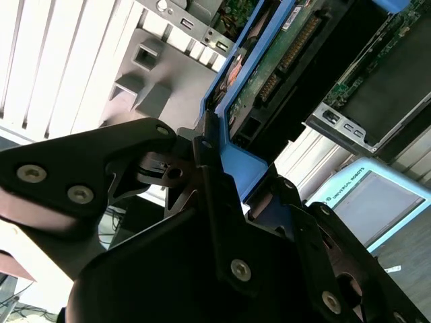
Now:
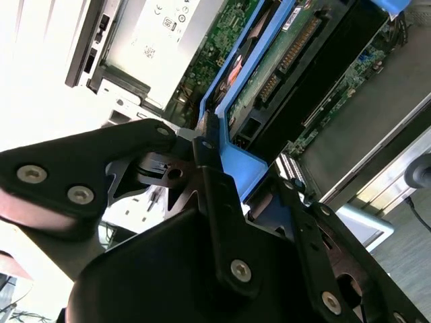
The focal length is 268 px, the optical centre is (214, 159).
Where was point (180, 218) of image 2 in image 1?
on the gripper
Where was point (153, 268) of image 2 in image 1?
on the gripper
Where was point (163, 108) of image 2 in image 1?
[210, 19]
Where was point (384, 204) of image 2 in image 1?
[424, 170]
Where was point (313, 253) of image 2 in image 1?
on the gripper
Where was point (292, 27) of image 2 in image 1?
moved
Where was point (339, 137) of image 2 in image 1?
[393, 78]
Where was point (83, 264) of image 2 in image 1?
on the gripper
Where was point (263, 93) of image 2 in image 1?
moved
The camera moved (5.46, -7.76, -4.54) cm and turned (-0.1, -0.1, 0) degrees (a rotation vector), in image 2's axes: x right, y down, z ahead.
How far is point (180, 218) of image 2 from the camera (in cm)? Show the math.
Same point in image 1: it moves with the camera, so can't triangulate
Depth ≈ 8.0 cm
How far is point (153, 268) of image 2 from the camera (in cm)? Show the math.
Same point in image 1: it moves with the camera, so can't triangulate
Depth ≈ 6.2 cm
